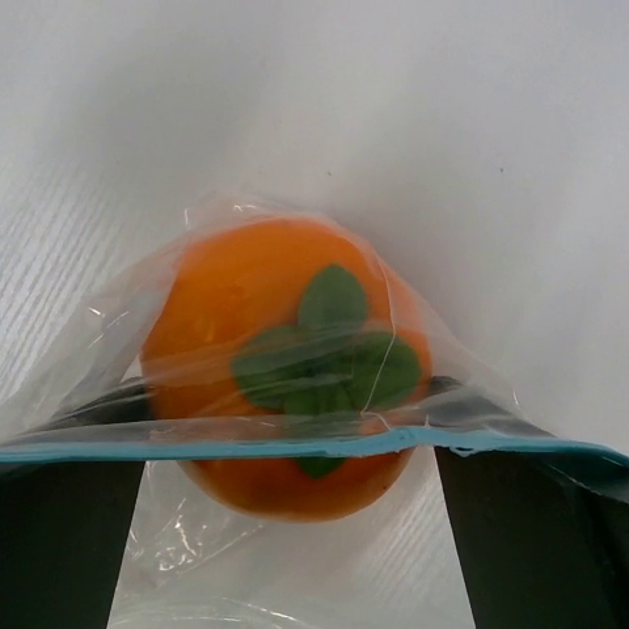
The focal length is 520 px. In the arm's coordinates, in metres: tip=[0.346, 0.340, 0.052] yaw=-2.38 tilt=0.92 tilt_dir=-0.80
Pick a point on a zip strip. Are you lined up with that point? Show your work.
Zip strip: at (277, 444)
Where the gripper would land if lowered vertically: (289, 388)
Error right in the picture ≈ -0.001 m
Error up in the picture ≈ -0.009 m
Picture right, in the arm's axes = (cos(yaw), sin(yaw)) = (cos(-2.38), sin(-2.38)) = (-0.724, -0.690)
Picture up, in the arm's axes = (-sin(yaw), cos(yaw)) = (0.690, -0.724)
Move = error right * picture right + error up * picture up = -0.001 * (-0.724, -0.690) + (-0.009) * (0.690, -0.724) = (-0.005, 0.007) m
Goal = tip + move = (0.346, 0.340) + (-0.005, 0.007) = (0.341, 0.347) m
Length of the move = sqrt((-0.005)^2 + 0.007^2) = 0.009 m
Lined up (within 0.02 m)? 0.009 < 0.02, so yes
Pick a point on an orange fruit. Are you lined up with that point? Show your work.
Orange fruit: at (237, 302)
Where the gripper would land if lowered vertically: (289, 388)
Error right in the picture ≈ -0.013 m
Error up in the picture ≈ 0.023 m
Picture right, in the arm's axes = (cos(yaw), sin(yaw)) = (cos(-2.38), sin(-2.38)) = (-0.724, -0.690)
Picture up, in the arm's axes = (-sin(yaw), cos(yaw)) = (0.690, -0.724)
Move = error right * picture right + error up * picture up = -0.013 * (-0.724, -0.690) + 0.023 * (0.690, -0.724) = (0.025, -0.008) m
Goal = tip + move = (0.346, 0.340) + (0.025, -0.008) = (0.371, 0.332) m
Length of the move = sqrt(0.025^2 + (-0.008)^2) = 0.026 m
Lined up (within 0.02 m)? 0.026 >= 0.02, so no
